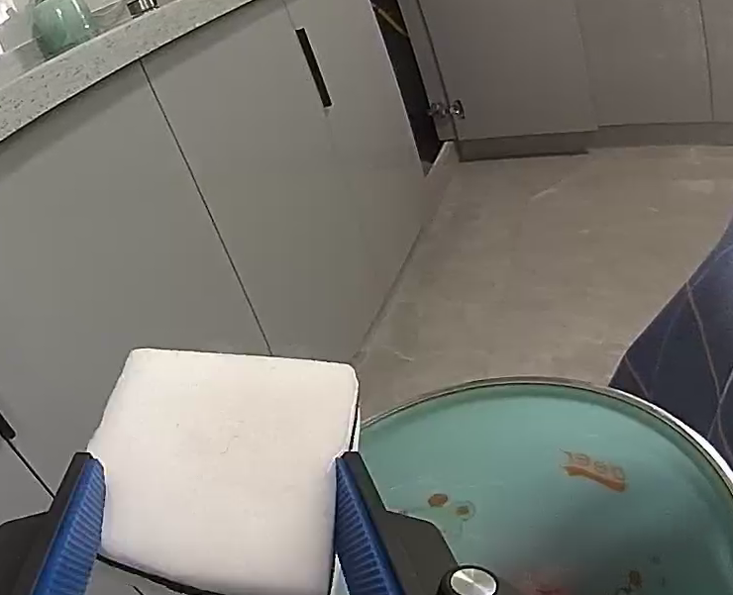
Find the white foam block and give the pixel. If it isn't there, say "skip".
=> x=228, y=475
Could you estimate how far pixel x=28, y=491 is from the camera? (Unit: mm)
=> About 509 millimeters.
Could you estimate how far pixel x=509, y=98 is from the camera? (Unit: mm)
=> About 1767 millimeters.
